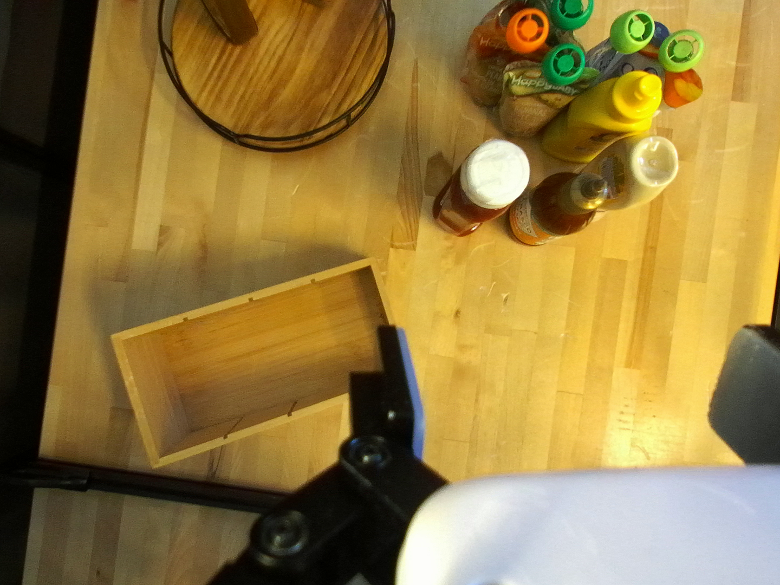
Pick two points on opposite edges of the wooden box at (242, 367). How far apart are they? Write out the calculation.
Physical span ~ 25.7 cm
Opposite edges: (131, 402), (377, 327)
Span in pixels = sqrt((377 - 131)**2 + (402 - 327)**2) = 257 px
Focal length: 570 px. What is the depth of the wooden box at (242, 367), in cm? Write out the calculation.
Distance = focal length * physical span / span in pixels = 570 * 25.7 / 257 = 57.0 cm
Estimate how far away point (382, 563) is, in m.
0.107
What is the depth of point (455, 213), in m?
0.544
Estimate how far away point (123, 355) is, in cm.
50.8
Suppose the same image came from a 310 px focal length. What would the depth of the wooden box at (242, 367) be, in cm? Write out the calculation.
Distance = focal length * physical span / span in pixels = 310 * 25.7 / 257 = 31.0 cm
